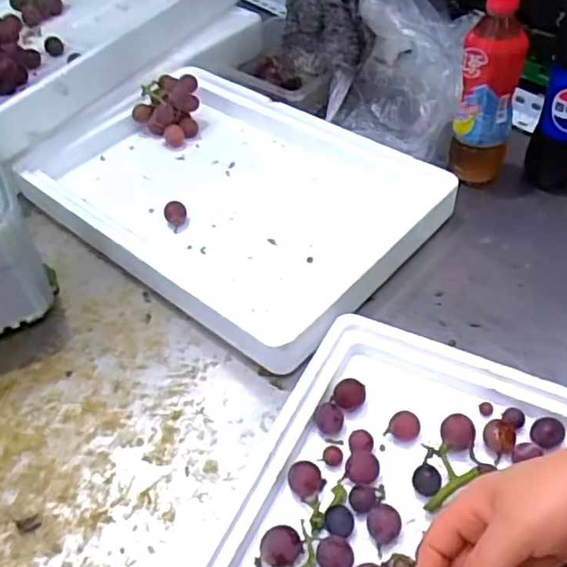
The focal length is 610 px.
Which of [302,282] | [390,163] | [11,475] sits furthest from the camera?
[390,163]

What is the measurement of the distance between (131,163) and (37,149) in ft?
0.357

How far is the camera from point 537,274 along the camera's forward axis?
2.056 ft

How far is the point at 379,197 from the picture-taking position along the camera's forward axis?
2.177ft

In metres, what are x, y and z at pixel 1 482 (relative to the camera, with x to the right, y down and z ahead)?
(-0.230, 0.162, 0.501)

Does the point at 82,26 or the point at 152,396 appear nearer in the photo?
the point at 152,396

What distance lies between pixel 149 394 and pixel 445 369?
26.2 cm

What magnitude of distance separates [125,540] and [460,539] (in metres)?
0.248

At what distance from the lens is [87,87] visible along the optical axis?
2.494ft

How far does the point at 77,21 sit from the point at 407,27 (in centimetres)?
49.9

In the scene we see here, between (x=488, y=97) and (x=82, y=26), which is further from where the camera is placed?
(x=82, y=26)

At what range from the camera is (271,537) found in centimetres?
42.9

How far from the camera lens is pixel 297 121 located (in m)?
0.749

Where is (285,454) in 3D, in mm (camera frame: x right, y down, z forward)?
(2, 130, 467)

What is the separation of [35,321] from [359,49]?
0.515 m

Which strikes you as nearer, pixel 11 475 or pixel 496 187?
pixel 11 475

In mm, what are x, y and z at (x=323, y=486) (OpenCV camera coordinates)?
(30, 155, 468)

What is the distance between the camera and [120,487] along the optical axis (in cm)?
49.2

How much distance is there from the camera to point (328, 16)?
806 millimetres

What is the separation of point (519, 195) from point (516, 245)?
0.254 ft

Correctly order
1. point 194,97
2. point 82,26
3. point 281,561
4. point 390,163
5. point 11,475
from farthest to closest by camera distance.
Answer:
point 82,26
point 194,97
point 390,163
point 11,475
point 281,561

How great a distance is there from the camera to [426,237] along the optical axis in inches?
24.83

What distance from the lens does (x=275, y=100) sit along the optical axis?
774 mm
